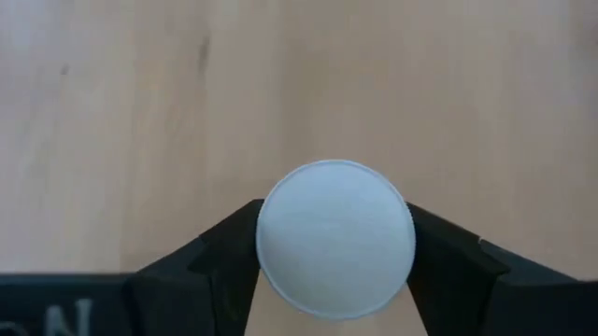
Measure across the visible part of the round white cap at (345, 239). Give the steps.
Actual size ≈ 4.5 cm
Opposite edges: (256, 239), (415, 239)
Size in the image = 415 − 256 = 159 px
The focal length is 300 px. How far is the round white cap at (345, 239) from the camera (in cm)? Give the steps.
Depth = focal length × actual size / size in the image = 300 × 4.5 / 159 = 8.5 cm
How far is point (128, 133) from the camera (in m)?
0.18
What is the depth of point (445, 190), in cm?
17.6
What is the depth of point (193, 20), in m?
0.20
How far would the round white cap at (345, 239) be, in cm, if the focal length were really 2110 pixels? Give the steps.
Depth = focal length × actual size / size in the image = 2110 × 4.5 / 159 = 59.7 cm
